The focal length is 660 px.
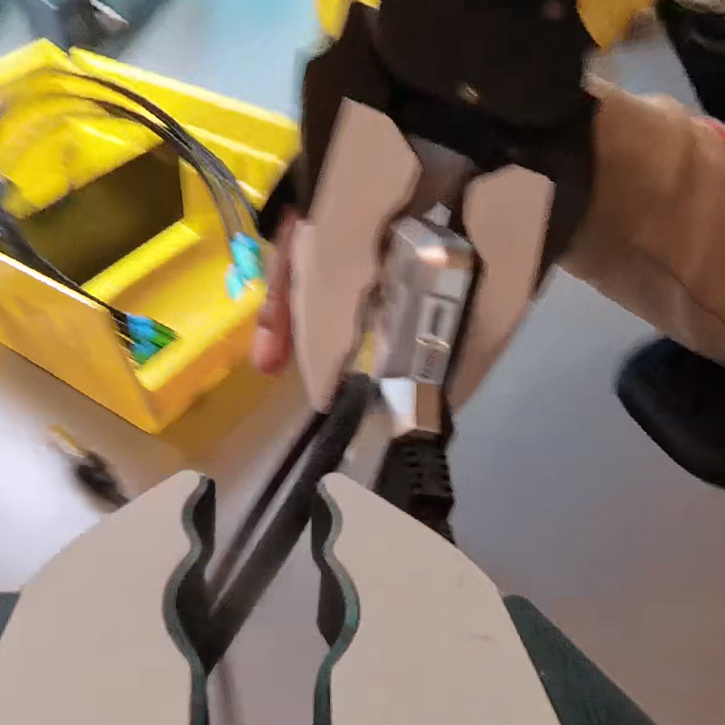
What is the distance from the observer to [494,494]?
0.385 metres

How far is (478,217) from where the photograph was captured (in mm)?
234

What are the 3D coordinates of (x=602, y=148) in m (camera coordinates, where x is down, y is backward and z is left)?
(-0.086, -0.348, -0.102)

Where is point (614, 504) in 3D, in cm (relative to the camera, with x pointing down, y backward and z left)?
(8.5, -38.6, -13.8)

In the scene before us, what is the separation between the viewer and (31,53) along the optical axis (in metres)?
0.552

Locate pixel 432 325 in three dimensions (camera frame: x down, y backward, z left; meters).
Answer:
(-0.006, -0.185, -0.017)

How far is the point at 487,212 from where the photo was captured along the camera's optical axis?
23.5 cm

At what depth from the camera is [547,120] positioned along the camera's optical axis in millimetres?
245

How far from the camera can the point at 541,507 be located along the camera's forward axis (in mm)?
381

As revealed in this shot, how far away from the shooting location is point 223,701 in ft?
0.911

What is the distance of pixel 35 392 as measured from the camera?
425mm

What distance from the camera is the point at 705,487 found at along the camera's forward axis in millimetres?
399
